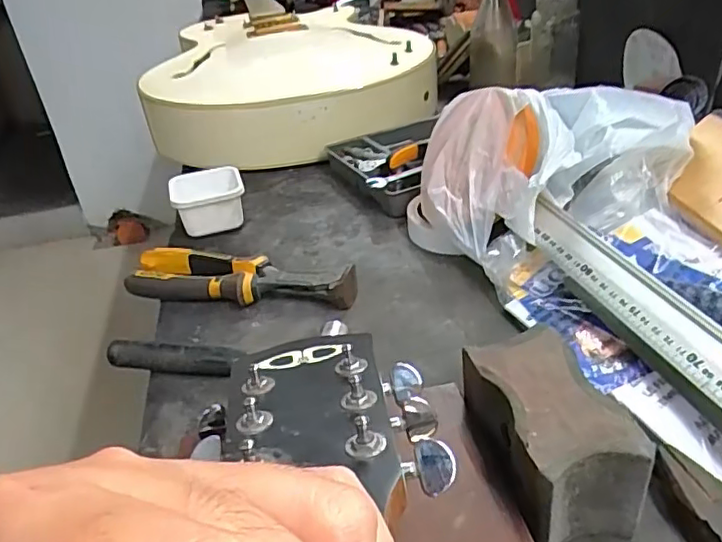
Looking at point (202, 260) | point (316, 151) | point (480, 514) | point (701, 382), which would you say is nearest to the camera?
point (480, 514)

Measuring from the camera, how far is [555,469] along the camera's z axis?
272 millimetres

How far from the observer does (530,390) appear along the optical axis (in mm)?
314

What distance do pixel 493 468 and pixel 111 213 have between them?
2427 millimetres

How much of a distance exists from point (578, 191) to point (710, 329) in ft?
0.560

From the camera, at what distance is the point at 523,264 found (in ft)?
1.536

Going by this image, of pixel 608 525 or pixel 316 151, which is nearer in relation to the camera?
pixel 608 525

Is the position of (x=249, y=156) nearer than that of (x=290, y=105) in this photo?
No

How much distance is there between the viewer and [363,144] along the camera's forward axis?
71.4 centimetres

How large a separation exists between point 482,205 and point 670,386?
0.632 feet

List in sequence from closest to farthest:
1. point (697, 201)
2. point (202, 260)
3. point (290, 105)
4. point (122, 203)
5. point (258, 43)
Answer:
point (697, 201)
point (202, 260)
point (290, 105)
point (258, 43)
point (122, 203)

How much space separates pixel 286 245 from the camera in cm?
59.0

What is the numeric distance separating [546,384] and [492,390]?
0.029m

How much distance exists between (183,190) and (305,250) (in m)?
0.184

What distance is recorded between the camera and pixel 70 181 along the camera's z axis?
97.96 inches

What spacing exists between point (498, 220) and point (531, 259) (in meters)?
0.042

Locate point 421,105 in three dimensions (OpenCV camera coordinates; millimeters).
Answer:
(79, -216, 785)

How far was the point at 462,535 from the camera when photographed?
0.954 ft

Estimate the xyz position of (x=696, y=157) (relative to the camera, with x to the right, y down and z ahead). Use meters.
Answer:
(0.267, -0.090, 0.480)

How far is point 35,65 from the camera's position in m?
2.387

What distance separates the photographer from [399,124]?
801mm

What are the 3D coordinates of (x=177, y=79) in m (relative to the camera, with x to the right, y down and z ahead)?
(-0.250, -0.260, 0.819)
